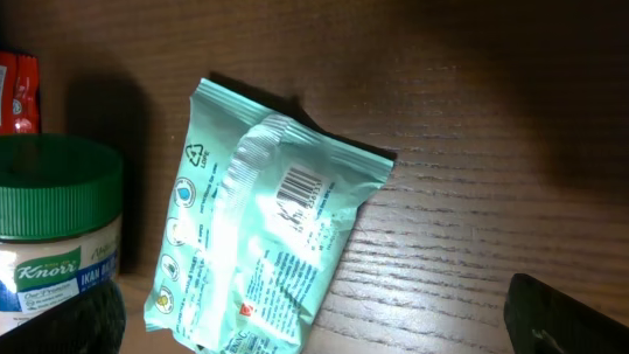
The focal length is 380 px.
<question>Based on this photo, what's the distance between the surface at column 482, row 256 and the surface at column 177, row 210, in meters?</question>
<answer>0.122 meters</answer>
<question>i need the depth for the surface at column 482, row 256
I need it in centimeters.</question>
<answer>13.9 centimeters</answer>
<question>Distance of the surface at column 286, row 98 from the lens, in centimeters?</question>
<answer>15.1 centimeters</answer>
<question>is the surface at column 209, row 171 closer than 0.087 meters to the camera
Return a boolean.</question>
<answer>False</answer>
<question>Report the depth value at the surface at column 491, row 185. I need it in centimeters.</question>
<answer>13.2 centimeters</answer>
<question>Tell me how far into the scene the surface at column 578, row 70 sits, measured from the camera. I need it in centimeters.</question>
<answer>11.5 centimeters</answer>
